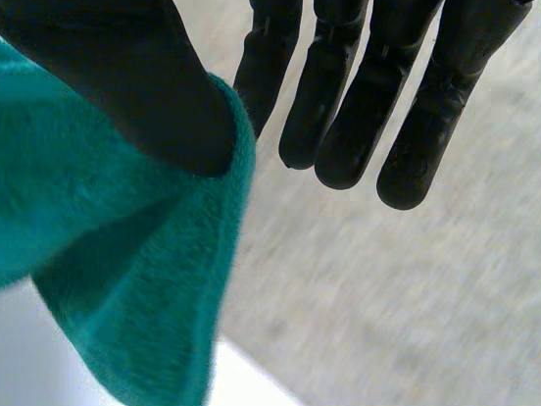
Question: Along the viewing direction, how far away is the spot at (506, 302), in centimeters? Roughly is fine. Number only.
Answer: 53

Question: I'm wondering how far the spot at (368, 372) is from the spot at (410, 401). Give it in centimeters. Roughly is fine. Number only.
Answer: 7

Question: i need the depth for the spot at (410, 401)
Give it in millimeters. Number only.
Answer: 556

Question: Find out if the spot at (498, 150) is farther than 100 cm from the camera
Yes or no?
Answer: no

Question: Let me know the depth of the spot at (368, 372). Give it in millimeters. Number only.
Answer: 577

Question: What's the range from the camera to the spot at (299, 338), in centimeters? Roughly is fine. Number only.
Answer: 61

